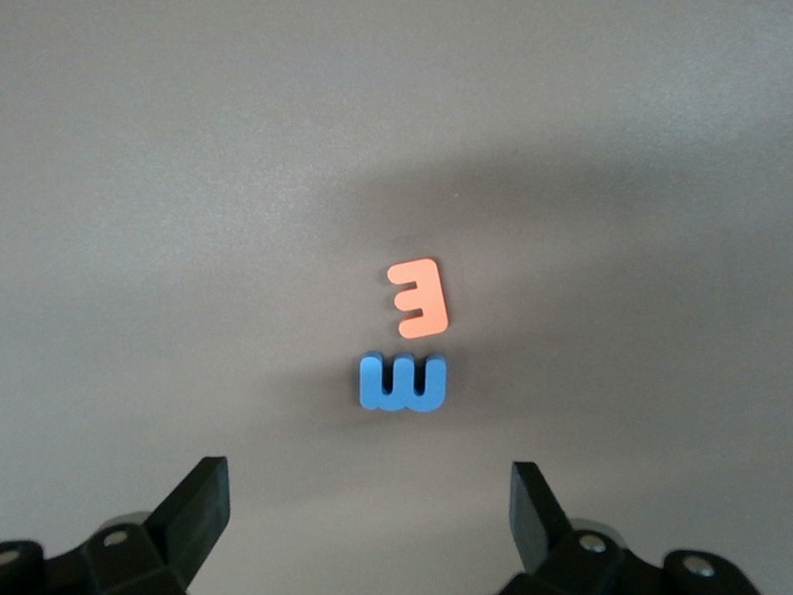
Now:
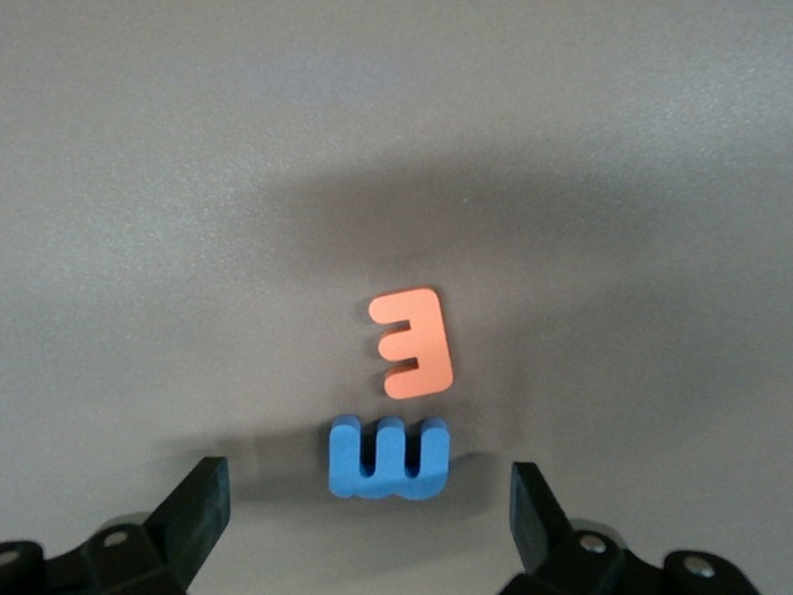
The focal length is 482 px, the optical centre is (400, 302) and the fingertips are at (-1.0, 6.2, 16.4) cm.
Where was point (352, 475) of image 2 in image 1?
[376, 394]
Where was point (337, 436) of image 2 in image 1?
[365, 367]
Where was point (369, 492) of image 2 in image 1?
[389, 406]
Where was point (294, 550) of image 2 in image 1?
[335, 449]
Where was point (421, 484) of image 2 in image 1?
[426, 400]
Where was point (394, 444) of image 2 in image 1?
[406, 372]
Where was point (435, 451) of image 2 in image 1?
[435, 377]
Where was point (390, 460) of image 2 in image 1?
[403, 384]
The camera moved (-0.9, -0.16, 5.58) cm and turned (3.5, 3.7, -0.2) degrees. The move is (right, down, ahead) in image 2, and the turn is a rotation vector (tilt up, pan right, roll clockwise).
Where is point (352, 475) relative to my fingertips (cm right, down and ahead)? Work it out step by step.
Match in image 1: (376, 394)
Lens distortion: small
Corrected for the turn = (376, 394) rotated by (-3.5, -3.7, 0.2) degrees = (344, 425)
Disparity in y = 425 - 475 = -50 px
Pixels from centre = 425 - 302 = 123 px
Depth = (focal length * move down - pixels from centre * move ahead) / disparity = (482 * (-0.16) - 123 * 5.58) / (-50) = (-77.12 - 686.34) / (-50) = -763.46 / (-50) = 15.3 cm
Right of the camera = (x - centre x) * depth / focal length = (352 - 400) * 15.3 / 482 = -1.5 cm
Down from the camera = (y - centre y) * depth / focal length = (475 - 302) * 15.3 / 482 = 5.5 cm
From the fingertips = (right, down, depth) - fingertips = (-1.5, 5.5, 15.3) - (-1.0, 6.2, 16.4) = (-0.5, -0.7, -1.1) cm
Between the fingers? yes
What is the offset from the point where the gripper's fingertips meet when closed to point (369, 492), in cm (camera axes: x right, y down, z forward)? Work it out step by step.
Match in image 1: (389, 406)
Lens distortion: small
Corrected for the turn = (389, 406) rotated by (-3.5, -3.7, 0.2) degrees = (357, 438)
Disparity in y = 438 - 492 = -54 px
Pixels from centre = 438 - 302 = 136 px
Depth = (focal length * move down - pixels from centre * move ahead) / disparity = (482 * (-0.16) - 136 * 5.58) / (-54) = (-77.12 - 758.88) / (-54) = -836 / (-54) = 15.5 cm
Right of the camera = (x - centre x) * depth / focal length = (369 - 400) * 15.5 / 482 = -1.0 cm
Down from the camera = (y - centre y) * depth / focal length = (492 - 302) * 15.5 / 482 = 6.1 cm
From the fingertips = (right, down, depth) - fingertips = (-1.0, 6.1, 15.5) - (-1.0, 6.2, 16.4) = (0.0, -0.1, -0.9) cm
Between the fingers? yes
